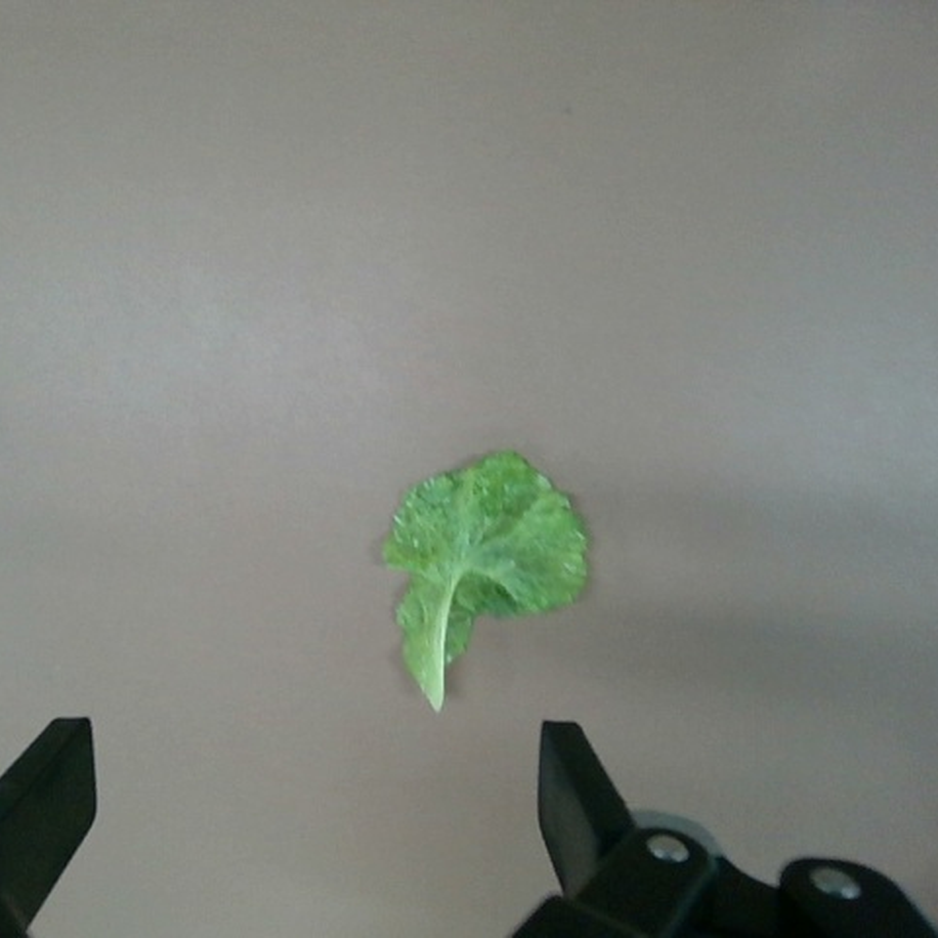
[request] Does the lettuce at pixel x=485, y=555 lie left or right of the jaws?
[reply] Pretty sure it's right.
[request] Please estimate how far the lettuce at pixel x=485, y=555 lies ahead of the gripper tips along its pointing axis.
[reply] I'd say 335 mm.
